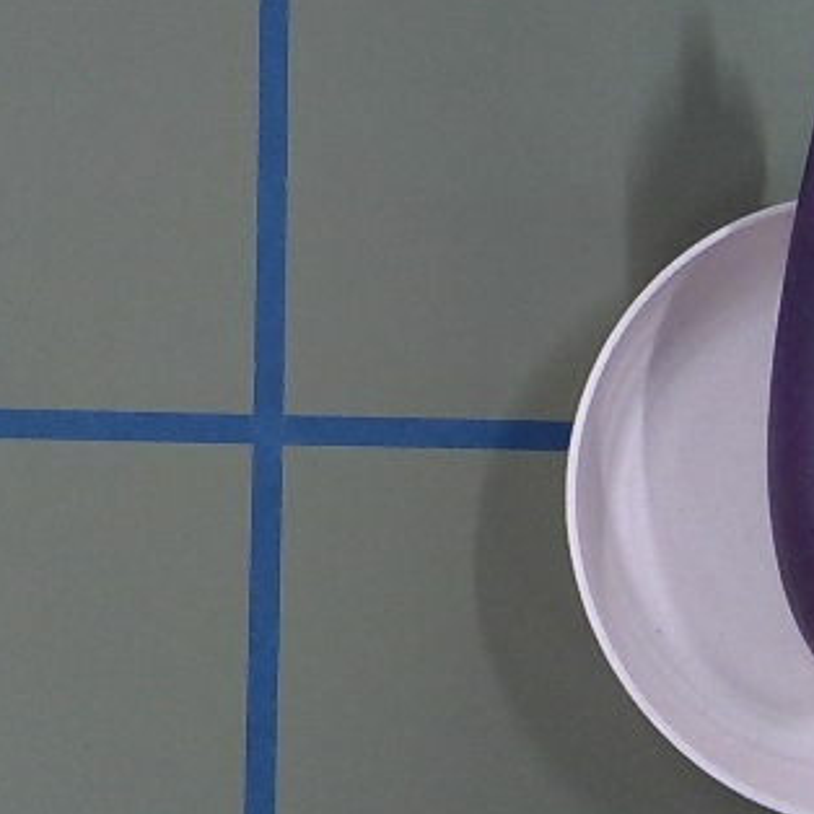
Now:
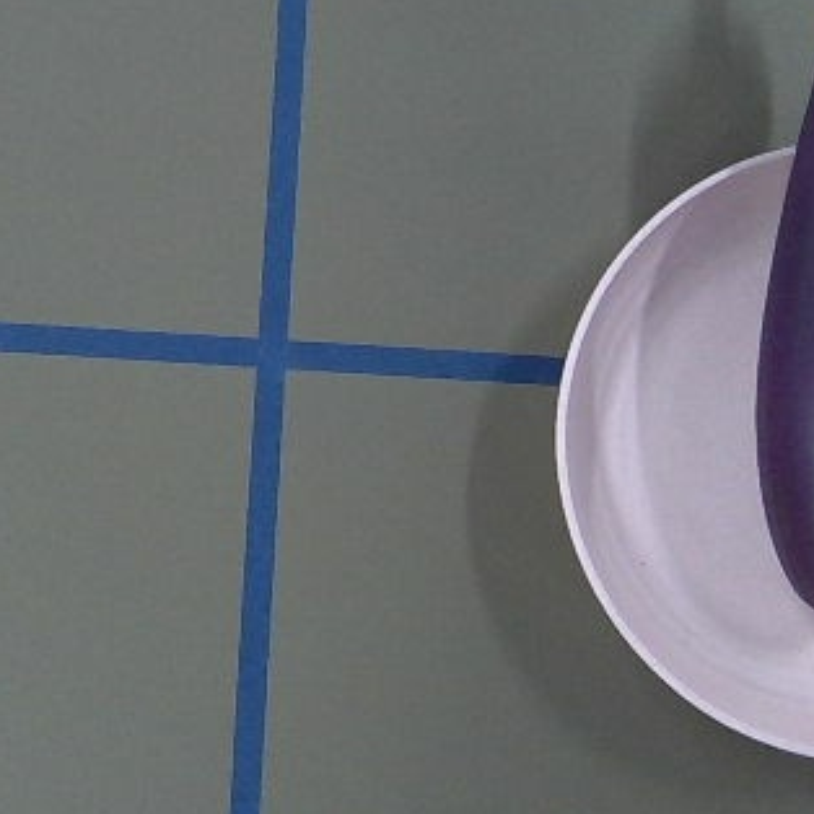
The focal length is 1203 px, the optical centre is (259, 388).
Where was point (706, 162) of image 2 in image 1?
[704, 217]
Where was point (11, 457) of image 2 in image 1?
[0, 550]
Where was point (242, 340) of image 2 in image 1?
[237, 417]
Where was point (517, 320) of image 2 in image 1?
[517, 385]
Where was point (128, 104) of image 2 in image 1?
[108, 178]
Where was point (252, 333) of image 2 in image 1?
[247, 409]
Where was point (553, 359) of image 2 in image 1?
[557, 424]
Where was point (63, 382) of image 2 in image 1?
[51, 469]
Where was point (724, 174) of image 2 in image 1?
[725, 232]
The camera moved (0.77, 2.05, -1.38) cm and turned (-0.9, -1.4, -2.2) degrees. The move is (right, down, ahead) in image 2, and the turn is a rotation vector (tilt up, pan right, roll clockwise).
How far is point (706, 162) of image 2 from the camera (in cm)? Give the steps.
Same point in image 1: (704, 217)
Lens distortion: small
With the camera's turn undone = (704, 217) rotated by (0.9, 1.4, 2.2) degrees = (745, 214)
Parallax in y = 214 - 162 = 52 px
Pixels from centre = 214 - 388 = -174 px
Depth = (focal length · move down - pixels from centre · move ahead) / parallax = (1203 · 2.05 - (-174) · (-1.38)) / 52 = (2466.15 - 240.12) / 52 = 2226.03 / 52 = 42.8 cm
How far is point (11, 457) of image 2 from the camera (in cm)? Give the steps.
Same point in image 1: (0, 550)
Lens distortion: small
With the camera's turn undone = (0, 550) rotated by (0.9, 1.4, 2.2) degrees = (25, 521)
Parallax in y = 521 - 457 = 64 px
Pixels from centre = 521 - 388 = 133 px
Depth = (focal length · move down - pixels from centre · move ahead) / parallax = (1203 · 2.05 - 133 · (-1.38)) / 64 = (2466.15 - (-183.54)) / 64 = 2649.69 / 64 = 41.4 cm
